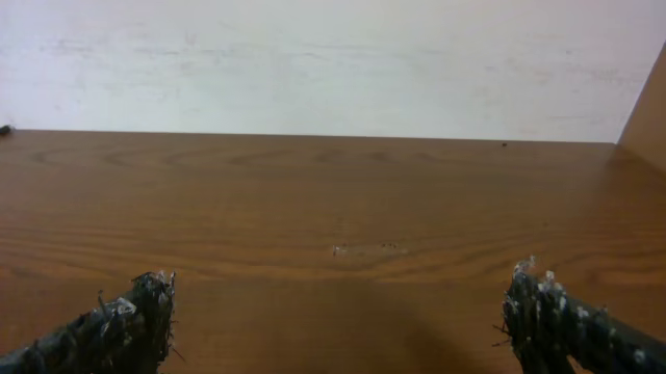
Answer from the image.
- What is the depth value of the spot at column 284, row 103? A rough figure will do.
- 59 cm
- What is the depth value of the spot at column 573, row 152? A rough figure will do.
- 60 cm
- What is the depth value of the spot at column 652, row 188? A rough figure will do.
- 49 cm
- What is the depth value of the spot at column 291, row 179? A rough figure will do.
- 49 cm
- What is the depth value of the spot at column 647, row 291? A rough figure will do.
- 32 cm
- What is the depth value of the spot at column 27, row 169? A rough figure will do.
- 48 cm
